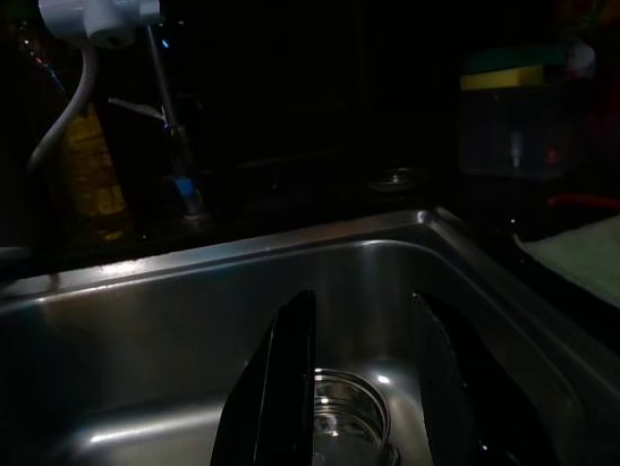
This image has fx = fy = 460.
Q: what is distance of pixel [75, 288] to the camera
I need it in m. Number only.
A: 0.465
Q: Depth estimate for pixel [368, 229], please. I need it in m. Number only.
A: 0.486
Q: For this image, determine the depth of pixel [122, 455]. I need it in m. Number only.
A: 0.473
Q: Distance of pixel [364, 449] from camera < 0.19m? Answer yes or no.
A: No
